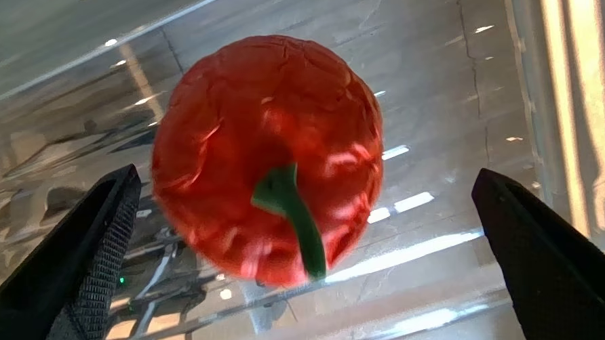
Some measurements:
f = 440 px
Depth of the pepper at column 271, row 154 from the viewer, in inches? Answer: 4.3
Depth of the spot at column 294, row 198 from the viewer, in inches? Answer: 4.2
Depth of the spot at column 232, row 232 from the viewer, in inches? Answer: 4.6
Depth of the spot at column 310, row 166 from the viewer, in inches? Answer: 4.4
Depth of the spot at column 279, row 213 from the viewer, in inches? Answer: 4.3
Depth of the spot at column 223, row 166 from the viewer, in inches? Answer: 4.4
